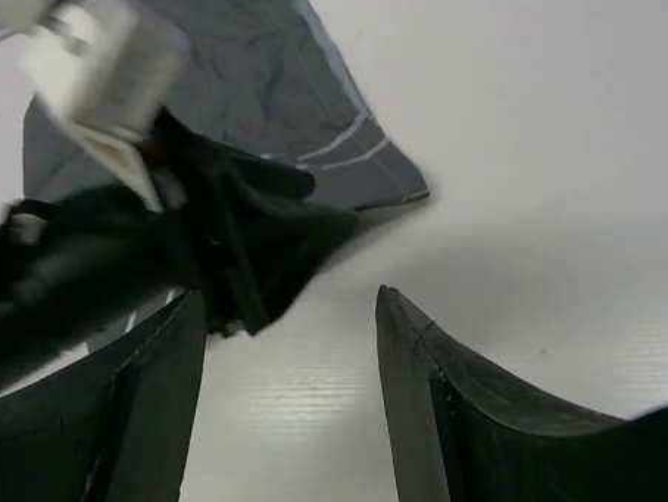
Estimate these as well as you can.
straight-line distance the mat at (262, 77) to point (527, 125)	245 mm
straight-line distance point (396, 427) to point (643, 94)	338 mm
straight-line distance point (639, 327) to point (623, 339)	11 mm
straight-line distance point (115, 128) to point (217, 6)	452 mm
